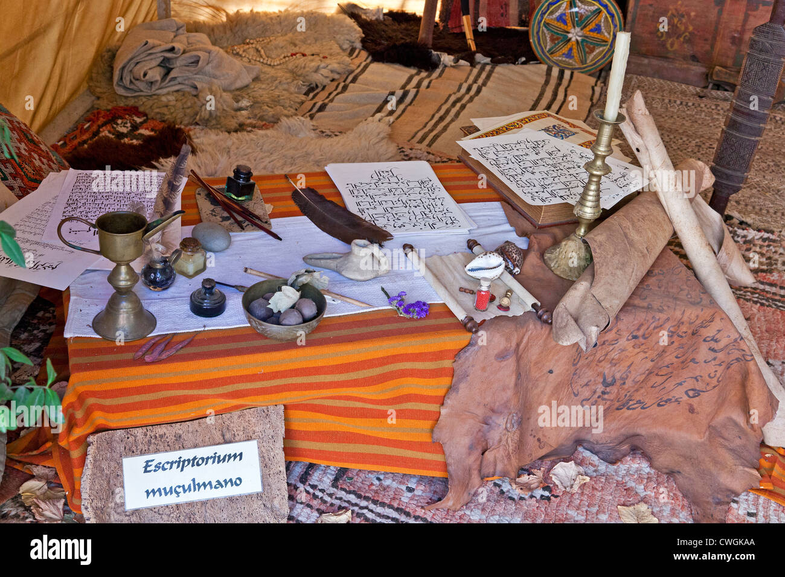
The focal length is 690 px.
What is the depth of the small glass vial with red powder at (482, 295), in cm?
157.7
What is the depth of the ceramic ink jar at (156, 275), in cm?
153.6
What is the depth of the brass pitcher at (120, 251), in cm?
137.3
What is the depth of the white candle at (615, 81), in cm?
146.0
